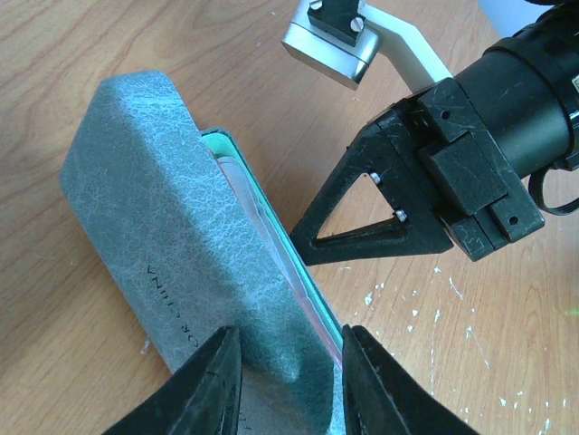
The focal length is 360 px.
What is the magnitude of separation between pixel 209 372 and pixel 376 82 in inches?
11.15

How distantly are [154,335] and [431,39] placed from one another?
402 mm

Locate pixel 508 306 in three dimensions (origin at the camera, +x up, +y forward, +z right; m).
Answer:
(-0.078, 0.310, 0.197)

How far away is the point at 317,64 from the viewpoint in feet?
0.52

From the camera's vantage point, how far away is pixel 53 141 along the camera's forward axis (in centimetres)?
14.9

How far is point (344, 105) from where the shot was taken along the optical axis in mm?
263

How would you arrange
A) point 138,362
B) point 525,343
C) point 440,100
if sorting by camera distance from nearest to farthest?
point 440,100 → point 138,362 → point 525,343

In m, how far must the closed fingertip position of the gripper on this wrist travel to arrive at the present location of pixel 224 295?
0.02

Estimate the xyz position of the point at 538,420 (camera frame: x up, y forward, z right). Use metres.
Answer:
(-0.164, 0.286, 0.205)

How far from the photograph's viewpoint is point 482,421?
0.25m

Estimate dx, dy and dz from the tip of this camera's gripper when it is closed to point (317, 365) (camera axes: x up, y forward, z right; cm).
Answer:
(-0.7, 0.7, 0.8)

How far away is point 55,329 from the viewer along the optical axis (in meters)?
0.13

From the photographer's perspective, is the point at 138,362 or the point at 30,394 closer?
the point at 30,394

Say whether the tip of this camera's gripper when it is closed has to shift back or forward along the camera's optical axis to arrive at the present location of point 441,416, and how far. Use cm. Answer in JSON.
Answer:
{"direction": "back", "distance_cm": 4.2}

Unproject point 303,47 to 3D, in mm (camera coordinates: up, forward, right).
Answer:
(75, 154, 7)

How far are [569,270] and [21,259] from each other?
50.9 centimetres

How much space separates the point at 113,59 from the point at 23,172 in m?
0.07

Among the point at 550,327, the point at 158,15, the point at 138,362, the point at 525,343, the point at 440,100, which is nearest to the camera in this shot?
the point at 440,100

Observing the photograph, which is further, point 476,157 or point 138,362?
point 138,362

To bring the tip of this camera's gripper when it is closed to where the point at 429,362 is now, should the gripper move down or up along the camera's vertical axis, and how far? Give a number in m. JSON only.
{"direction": "down", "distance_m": 0.061}

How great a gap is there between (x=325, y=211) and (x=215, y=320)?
0.09m

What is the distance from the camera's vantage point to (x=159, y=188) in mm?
98

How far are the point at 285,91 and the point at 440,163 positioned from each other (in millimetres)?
137

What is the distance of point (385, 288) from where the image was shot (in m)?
0.23

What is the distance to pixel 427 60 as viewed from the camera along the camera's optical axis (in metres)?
0.15

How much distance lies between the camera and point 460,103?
11.9 centimetres

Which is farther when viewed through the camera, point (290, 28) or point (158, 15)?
point (158, 15)
